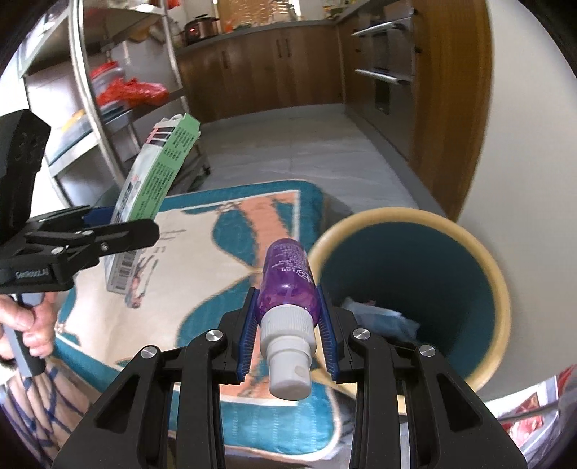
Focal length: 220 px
**Question:** Is the spot at (381, 301) at less than 20 centimeters from the camera?
**Answer:** No

**Question:** Is the bottle at (289, 289) at less than 6 centimeters from the camera?
**Answer:** No

**Question:** Is the patterned cloth at (231, 253) at less than 10 centimeters from the camera?
**Answer:** No

